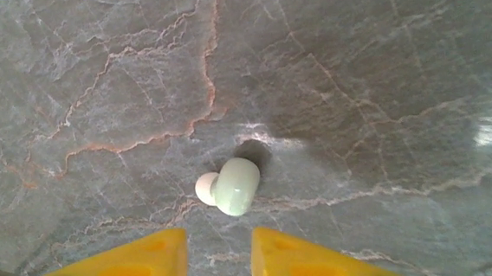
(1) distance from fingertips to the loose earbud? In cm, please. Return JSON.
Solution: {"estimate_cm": 2.6}
